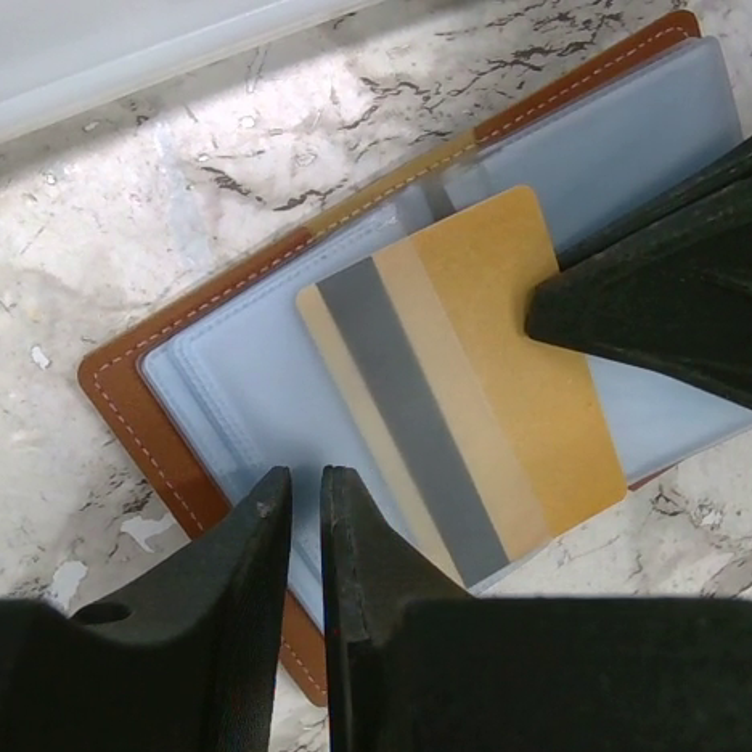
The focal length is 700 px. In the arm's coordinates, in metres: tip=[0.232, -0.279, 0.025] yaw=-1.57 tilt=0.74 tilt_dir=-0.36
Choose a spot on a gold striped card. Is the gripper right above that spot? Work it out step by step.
Gold striped card: at (473, 400)
Spot straight below the gripper: (288, 460)
Error right in the image ~ 0.040 m
Error up in the image ~ 0.015 m
Image right, in the arm's axes = (cos(yaw), sin(yaw)) = (cos(-1.57), sin(-1.57)) = (0.001, -1.000)
Image up, in the arm's axes = (-sin(yaw), cos(yaw)) = (1.000, 0.001)
Move = error right * image right + error up * image up = 0.040 * (0.001, -1.000) + 0.015 * (1.000, 0.001) = (0.015, -0.040) m
New position = tip + move = (0.232, -0.279) + (0.015, -0.040) = (0.247, -0.319) m
Length of the move = sqrt(0.015**2 + (-0.040)**2) = 0.043 m
Lined up (within 0.02 m)? 0.043 >= 0.02, so no
